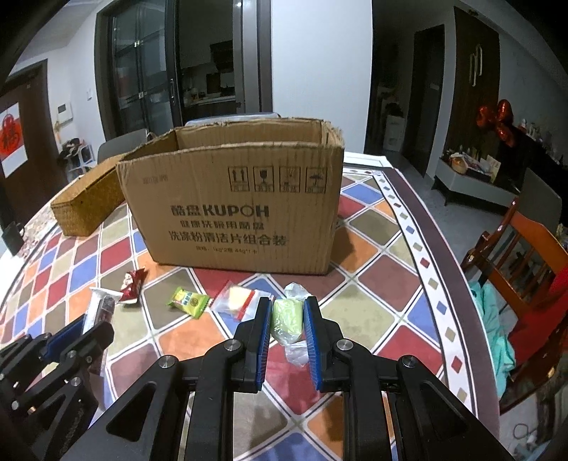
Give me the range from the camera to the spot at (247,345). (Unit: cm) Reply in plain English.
Around 7.7 cm.

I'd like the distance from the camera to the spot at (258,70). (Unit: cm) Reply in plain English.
It's about 104.4 cm away.

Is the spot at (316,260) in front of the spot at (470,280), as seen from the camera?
Yep

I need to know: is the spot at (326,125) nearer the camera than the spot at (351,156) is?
Yep

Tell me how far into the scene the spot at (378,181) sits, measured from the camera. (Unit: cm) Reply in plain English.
It's about 45.6 cm away.

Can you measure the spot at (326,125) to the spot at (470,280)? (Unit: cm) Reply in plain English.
Looks like 49.9 cm.

